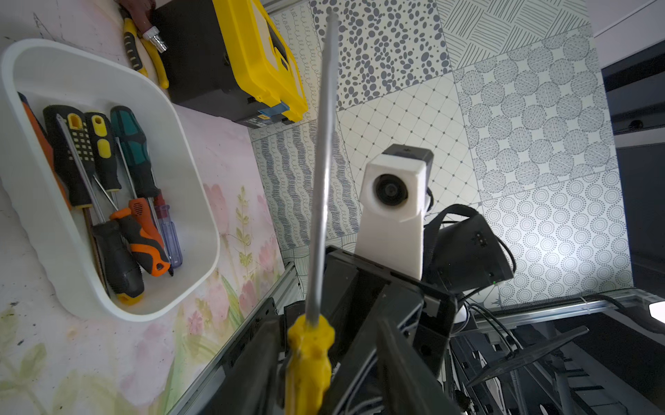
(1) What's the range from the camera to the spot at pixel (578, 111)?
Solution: Roughly 60.5 centimeters
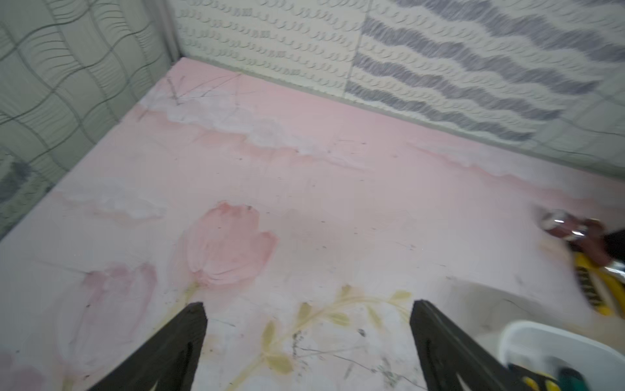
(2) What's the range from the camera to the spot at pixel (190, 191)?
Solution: Roughly 31.2 centimeters
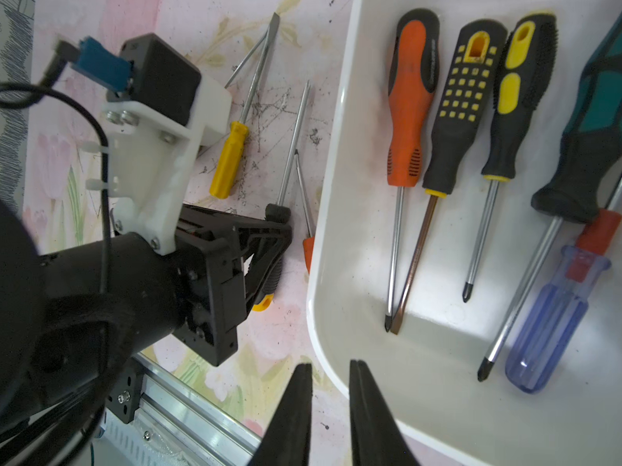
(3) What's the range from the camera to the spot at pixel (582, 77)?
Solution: Roughly 12.5 centimeters
